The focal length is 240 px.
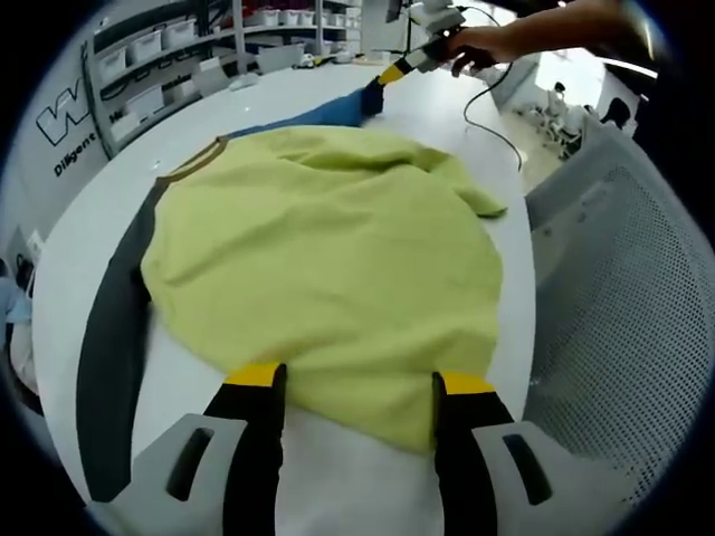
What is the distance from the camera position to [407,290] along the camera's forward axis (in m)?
0.155

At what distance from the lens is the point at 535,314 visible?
15.2cm

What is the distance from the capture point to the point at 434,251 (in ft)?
0.575

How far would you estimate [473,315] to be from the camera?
5.73 inches

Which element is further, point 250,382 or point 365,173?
point 365,173

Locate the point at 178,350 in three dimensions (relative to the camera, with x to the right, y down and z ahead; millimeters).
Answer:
(-128, 57, 121)

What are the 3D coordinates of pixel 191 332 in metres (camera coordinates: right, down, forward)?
(-0.119, 0.045, 0.130)

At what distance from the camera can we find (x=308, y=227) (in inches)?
7.34

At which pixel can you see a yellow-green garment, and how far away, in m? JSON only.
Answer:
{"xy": [324, 246], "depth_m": 0.175}

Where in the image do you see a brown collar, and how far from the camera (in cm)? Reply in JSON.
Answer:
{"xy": [196, 162], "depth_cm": 25.9}

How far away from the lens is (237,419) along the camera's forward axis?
0.064 metres

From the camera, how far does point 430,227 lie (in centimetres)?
18.9

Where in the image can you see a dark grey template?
[112,336]

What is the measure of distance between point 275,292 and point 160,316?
4.12 inches

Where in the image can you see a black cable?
(484, 124)

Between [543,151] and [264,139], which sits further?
[543,151]

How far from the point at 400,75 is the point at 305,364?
0.385 m

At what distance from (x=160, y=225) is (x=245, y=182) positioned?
0.112 metres

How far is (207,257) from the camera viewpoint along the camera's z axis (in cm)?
16.7

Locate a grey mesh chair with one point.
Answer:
(625,313)

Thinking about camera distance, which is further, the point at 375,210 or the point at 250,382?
the point at 375,210

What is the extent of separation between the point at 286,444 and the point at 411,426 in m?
0.069
